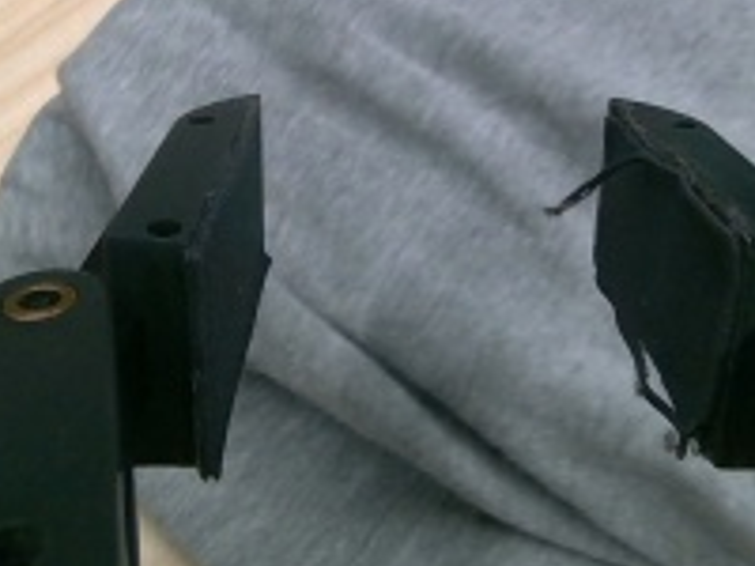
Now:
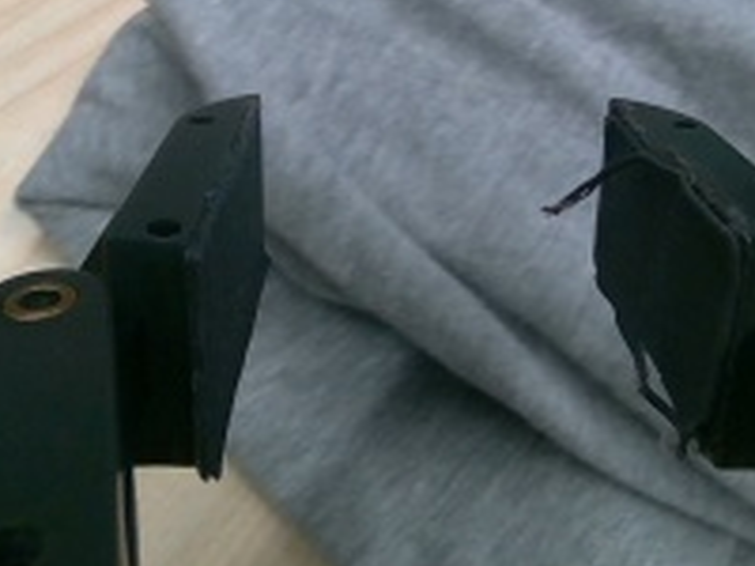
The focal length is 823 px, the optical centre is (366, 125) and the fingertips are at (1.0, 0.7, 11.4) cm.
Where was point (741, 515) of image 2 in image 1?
[636, 558]
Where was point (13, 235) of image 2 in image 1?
out of view
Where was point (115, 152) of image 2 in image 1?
[36, 238]
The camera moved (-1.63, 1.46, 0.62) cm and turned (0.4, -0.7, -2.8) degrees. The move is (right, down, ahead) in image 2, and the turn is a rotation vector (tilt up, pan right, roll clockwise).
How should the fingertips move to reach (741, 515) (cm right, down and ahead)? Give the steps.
Same point in image 1: (636, 558)
Lens distortion: small
Corrected for the turn = (636, 558) rotated by (-0.4, 0.7, 2.8) degrees = (626, 580)
Shift in x = 626 - 741 = -115 px
Pixels from centre = 626 - 366 = 260 px
Depth = (focal length * move right - pixels from centre * move ahead) / shift = (823 * (-1.63) - 260 * 0.62) / (-115) = (-1341.49 - 161.2) / (-115) = -1502.69 / (-115) = 13.1 cm
Right of the camera = (x - centre x) * depth / focal length = (741 - 366) * 13.1 / 823 = 6.0 cm
Down from the camera = (y - centre y) * depth / focal length = (515 - 125) * 13.1 / 823 = 6.2 cm
From the fingertips = (right, down, depth) - fingertips = (6.0, 6.2, 13.1) - (1.0, 0.7, 11.4) = (5.0, 5.5, 1.7) cm
Between the fingers? no
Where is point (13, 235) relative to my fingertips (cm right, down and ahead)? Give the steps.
Same point in image 1: out of view, so can't triangulate
Estimated depth ≈ 15.9 cm
Right of the camera = (x - centre x) * depth / focal length = (13 - 366) * 15.9 / 823 = -6.8 cm
Down from the camera = (y - centre y) * depth / focal length = (235 - 125) * 15.9 / 823 = 2.1 cm
From the fingertips = (right, down, depth) - fingertips = (-6.8, 2.1, 15.9) - (1.0, 0.7, 11.4) = (-7.8, 1.4, 4.5) cm
Between the fingers? no
